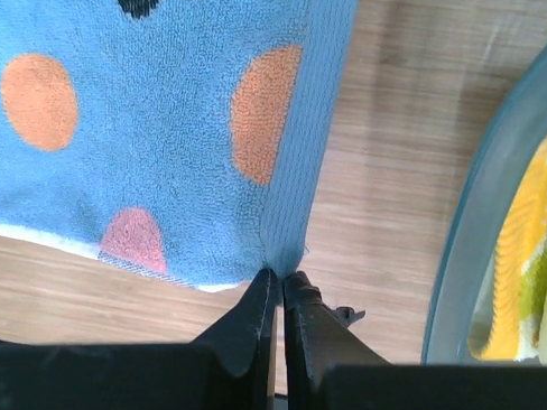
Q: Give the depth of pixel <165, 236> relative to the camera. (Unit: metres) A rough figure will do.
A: 0.19 metres
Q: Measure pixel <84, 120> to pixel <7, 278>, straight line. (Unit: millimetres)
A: 167 millimetres
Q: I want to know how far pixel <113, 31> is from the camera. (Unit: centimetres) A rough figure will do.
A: 18 centimetres
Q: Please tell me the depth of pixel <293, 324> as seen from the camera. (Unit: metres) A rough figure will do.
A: 0.10 metres
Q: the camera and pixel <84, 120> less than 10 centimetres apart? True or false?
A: false
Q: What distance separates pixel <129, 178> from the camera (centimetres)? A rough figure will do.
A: 20 centimetres
